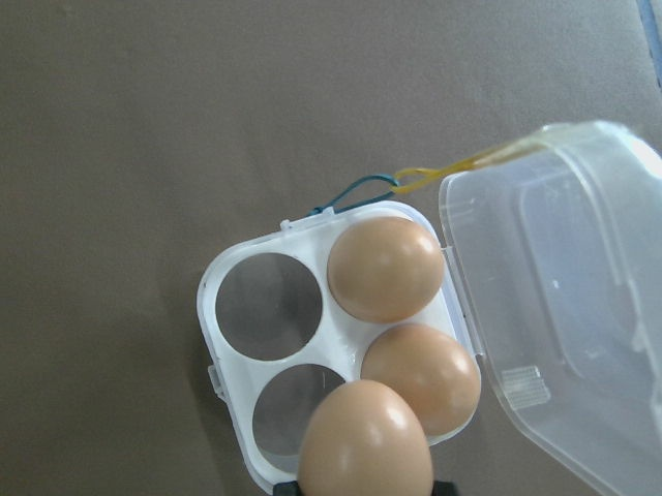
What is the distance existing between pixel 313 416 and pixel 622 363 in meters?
0.11

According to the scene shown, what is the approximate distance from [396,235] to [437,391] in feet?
0.20

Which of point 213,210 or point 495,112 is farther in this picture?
point 495,112

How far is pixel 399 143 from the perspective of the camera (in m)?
0.24

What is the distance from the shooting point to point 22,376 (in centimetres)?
19.1

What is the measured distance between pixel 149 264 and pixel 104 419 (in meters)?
0.07

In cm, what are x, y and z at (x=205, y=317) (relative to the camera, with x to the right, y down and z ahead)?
(-4.8, 2.5, 18.2)

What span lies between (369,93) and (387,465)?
6.76 inches

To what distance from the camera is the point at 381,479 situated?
13.8cm

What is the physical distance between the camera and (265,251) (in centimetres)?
19.0

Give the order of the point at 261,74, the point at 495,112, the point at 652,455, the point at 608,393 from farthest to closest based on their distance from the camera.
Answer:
the point at 495,112
the point at 261,74
the point at 608,393
the point at 652,455

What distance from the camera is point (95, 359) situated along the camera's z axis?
199 millimetres

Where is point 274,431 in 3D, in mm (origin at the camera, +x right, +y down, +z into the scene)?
(-25, 81, 215)

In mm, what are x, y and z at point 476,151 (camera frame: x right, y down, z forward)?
(76, -52, 252)

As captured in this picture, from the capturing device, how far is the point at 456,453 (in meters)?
0.24

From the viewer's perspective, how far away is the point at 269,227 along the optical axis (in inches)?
8.70

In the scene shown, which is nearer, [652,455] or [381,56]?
[652,455]

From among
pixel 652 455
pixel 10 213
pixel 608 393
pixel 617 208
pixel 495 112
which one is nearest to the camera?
pixel 617 208

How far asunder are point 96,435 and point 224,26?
18.7 centimetres

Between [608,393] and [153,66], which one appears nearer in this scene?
[608,393]

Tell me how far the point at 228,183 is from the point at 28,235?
8.3 cm

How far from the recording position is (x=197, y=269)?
0.693 ft

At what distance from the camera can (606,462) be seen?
0.15 meters
